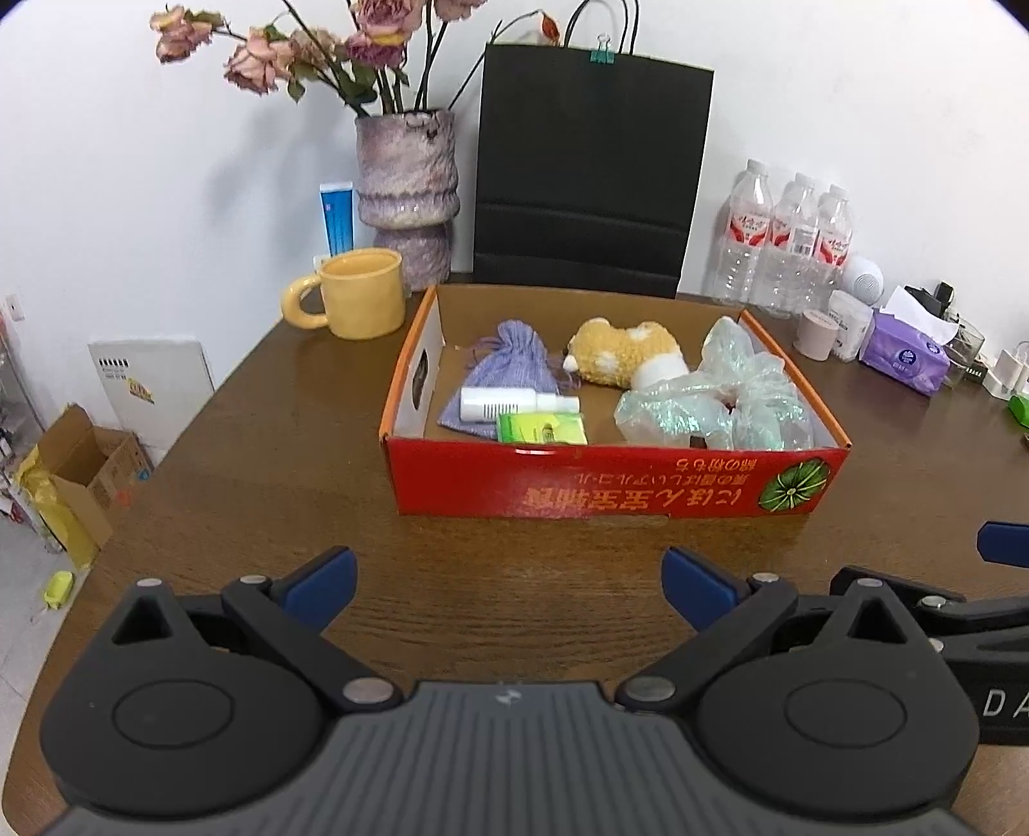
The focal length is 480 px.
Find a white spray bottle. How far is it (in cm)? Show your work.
Pixel: (508, 404)
Edges: (458, 404), (579, 410)
Size in pixels = sqrt((579 - 458)**2 + (410 - 404)**2) = 121 px
True size ~ 9.6 cm
Distance from the camera = focal length * true size / size in pixels = 480 * 9.6 / 121 = 38.1 cm
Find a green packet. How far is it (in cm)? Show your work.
Pixel: (543, 427)
Edges: (498, 427), (584, 428)
Size in pixels = sqrt((584 - 498)**2 + (428 - 427)**2) = 86 px
True size ~ 6.5 cm
Distance from the camera = focal length * true size / size in pixels = 480 * 6.5 / 86 = 36.3 cm
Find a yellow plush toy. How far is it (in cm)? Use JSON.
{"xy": [620, 350], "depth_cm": 41.6}
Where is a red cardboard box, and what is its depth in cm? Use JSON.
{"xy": [610, 492], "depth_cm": 30.6}
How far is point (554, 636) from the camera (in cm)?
25.7
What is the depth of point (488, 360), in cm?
43.6
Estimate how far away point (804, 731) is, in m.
0.043
